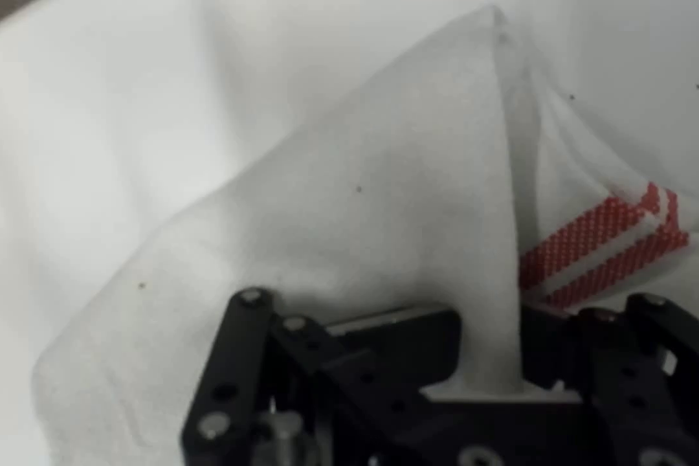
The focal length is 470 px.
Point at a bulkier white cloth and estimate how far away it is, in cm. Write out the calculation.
Location: (448, 193)
Endpoints: (53, 343), (622, 161)
Size in pixels = sqrt((622 - 53)^2 + (343 - 161)^2) = 597 px
Physical size: about 19.0 cm
Distance from the camera = focal length * physical size / size in pixels = 470 * 19.0 / 597 = 15.0 cm
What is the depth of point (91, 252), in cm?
15.0
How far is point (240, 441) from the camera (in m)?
0.085
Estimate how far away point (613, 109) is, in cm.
13.9
